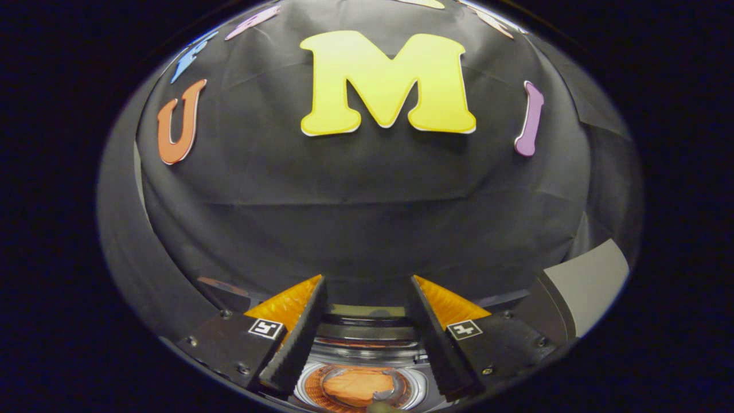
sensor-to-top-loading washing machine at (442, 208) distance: Top-loading washing machine not visible
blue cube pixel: Not in the image
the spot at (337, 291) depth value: 58 cm
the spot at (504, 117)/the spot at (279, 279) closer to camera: The spot at (504, 117)
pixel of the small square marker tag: (265, 328)
